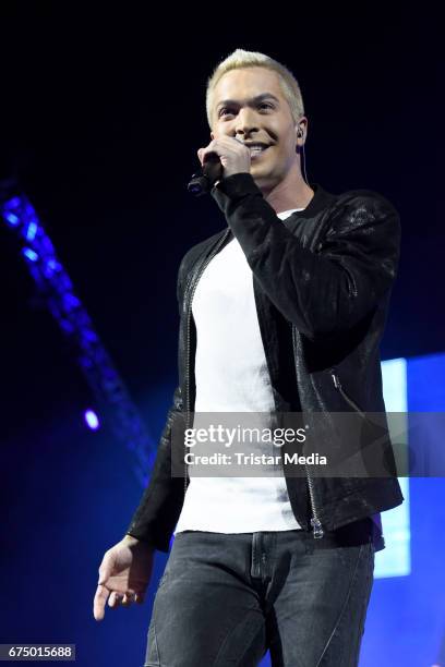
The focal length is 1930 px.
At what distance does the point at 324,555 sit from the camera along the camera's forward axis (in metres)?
2.93

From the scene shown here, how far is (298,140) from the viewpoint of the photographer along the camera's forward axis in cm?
385

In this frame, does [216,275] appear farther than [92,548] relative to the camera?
No

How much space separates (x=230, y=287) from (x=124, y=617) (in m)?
7.45

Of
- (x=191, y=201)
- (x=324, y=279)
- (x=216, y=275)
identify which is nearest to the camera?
(x=324, y=279)

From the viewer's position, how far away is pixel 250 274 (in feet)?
11.2

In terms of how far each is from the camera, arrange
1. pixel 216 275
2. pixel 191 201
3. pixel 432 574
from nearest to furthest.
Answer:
pixel 216 275, pixel 432 574, pixel 191 201

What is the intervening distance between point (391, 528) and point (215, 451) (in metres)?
4.49

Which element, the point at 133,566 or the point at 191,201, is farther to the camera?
the point at 191,201

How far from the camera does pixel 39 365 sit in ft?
34.3

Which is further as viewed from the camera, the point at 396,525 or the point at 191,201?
the point at 191,201

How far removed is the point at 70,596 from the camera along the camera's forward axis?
10.4 meters

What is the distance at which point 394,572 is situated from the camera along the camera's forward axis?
25.8 feet

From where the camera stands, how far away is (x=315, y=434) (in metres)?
3.03

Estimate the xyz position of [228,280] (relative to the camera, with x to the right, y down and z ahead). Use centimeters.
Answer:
(1, -9, 344)

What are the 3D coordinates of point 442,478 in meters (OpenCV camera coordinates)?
(0.85, 0.57, 7.50)

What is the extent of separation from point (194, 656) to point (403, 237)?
18.6 feet

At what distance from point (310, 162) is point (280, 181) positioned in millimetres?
5284

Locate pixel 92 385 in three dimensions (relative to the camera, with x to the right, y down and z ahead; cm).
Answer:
(-72, 29, 1066)

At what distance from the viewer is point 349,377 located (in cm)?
308

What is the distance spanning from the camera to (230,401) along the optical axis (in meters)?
3.29

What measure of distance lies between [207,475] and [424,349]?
5169 mm

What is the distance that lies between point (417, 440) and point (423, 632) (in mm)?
1330
